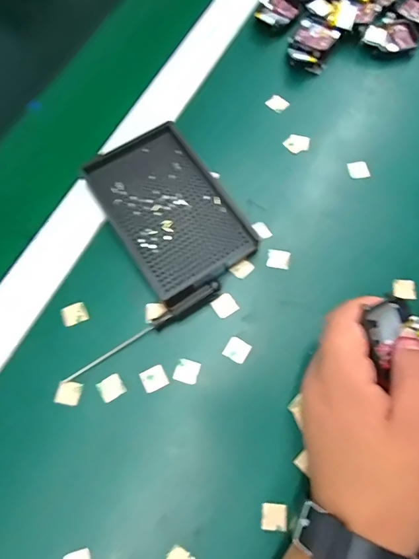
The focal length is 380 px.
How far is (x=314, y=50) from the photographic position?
1.169ft

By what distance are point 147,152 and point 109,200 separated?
0.183 ft

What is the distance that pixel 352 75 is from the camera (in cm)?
36.6

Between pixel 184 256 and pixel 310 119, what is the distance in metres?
0.18

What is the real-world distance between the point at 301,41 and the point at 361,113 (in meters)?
0.09

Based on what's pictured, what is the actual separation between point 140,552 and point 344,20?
0.52 metres

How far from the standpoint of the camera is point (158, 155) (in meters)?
0.32

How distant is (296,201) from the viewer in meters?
0.32

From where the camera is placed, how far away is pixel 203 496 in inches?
14.81

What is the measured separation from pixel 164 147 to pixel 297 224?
0.433 feet

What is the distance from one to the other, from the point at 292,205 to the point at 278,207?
0.038ft

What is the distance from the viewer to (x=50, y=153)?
830mm

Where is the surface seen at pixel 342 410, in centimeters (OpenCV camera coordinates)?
(7.1, 7.0, 20.1)

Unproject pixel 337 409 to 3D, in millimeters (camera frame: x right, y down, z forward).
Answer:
(69, 70, 202)

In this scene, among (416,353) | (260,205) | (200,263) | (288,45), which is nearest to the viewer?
(416,353)

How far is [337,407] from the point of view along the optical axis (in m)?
0.20

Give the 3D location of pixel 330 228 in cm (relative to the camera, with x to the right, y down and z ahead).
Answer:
(10.0, -4.2, 31.1)

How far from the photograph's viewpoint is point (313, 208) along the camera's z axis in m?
0.32

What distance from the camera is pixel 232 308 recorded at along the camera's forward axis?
29.3 cm

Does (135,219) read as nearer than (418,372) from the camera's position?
No

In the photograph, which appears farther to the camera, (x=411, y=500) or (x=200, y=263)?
(x=200, y=263)

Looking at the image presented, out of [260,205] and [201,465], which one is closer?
[260,205]

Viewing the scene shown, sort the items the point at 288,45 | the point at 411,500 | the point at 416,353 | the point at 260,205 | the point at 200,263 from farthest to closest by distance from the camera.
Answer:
1. the point at 288,45
2. the point at 260,205
3. the point at 200,263
4. the point at 416,353
5. the point at 411,500
